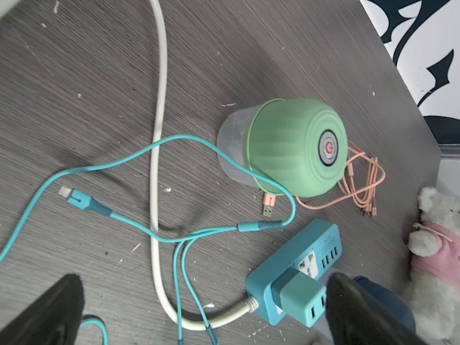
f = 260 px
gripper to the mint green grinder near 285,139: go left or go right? right
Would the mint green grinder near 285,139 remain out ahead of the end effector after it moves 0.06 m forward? yes
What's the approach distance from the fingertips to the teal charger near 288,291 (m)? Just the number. 0.117
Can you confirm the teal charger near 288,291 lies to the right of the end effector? yes
